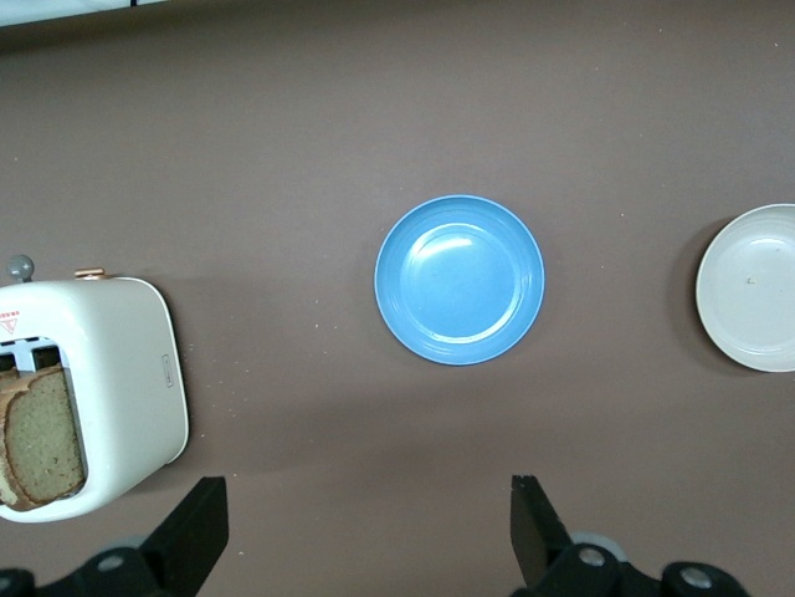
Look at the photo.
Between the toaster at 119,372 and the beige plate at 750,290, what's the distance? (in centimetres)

They're about 71.2 cm apart.

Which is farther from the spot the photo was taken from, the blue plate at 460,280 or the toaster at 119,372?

The blue plate is farther.

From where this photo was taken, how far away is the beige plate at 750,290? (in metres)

0.576 m from the camera.

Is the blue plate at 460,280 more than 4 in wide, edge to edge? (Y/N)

Y.

